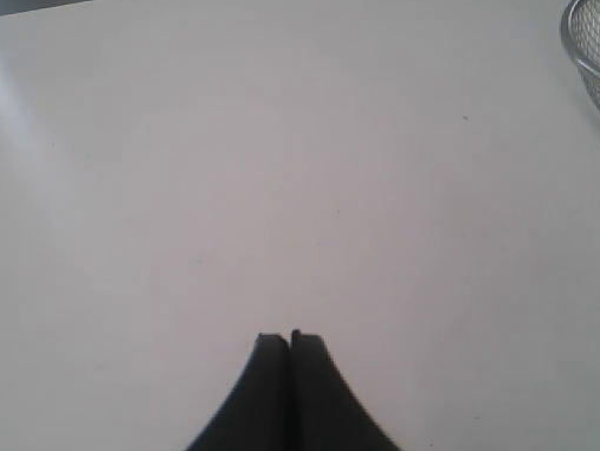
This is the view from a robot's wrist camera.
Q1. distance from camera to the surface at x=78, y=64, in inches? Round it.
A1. The surface at x=78, y=64 sits about 21 in away.

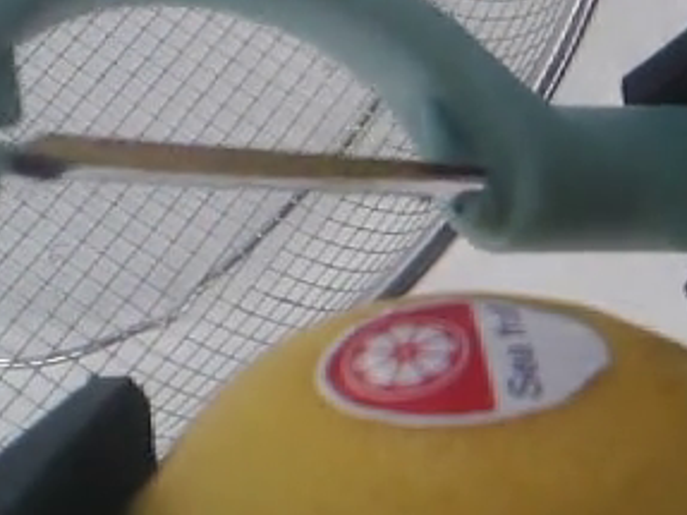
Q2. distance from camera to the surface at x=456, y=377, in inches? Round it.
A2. The surface at x=456, y=377 sits about 4 in away.

